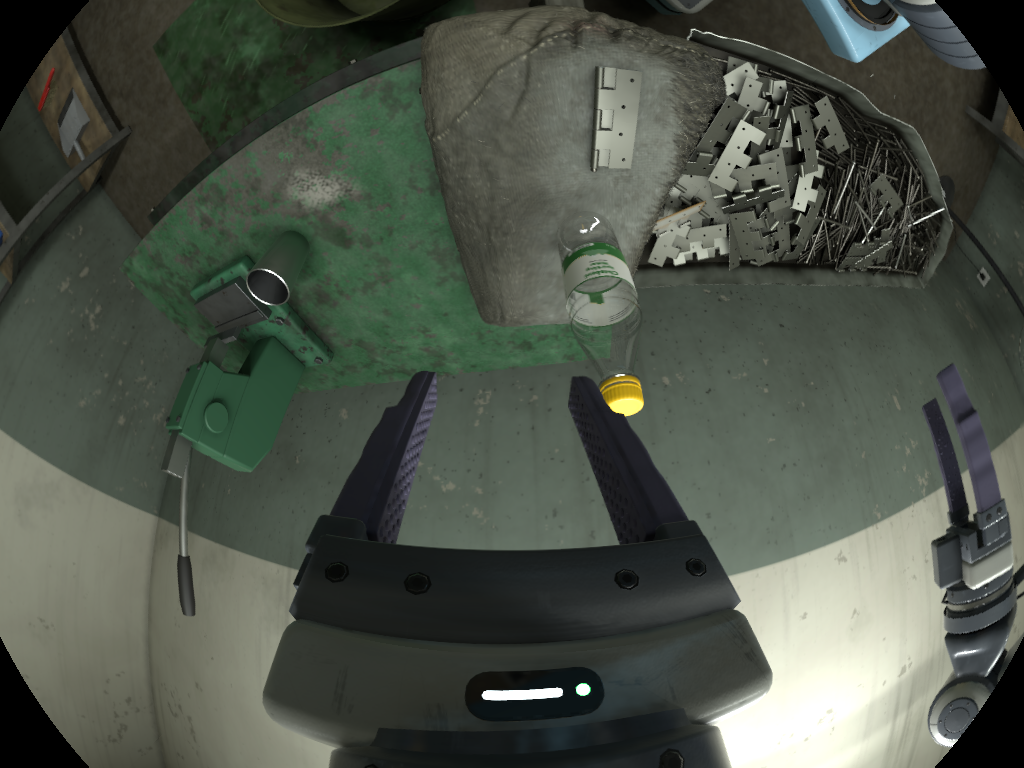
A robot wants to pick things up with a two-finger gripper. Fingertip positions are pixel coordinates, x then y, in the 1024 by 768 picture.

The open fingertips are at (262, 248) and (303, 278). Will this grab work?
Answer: Yes

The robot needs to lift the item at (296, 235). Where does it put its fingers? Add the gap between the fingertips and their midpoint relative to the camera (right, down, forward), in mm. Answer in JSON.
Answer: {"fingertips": [[259, 248], [304, 275]], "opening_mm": 81, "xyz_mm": [-321, -170, 384]}

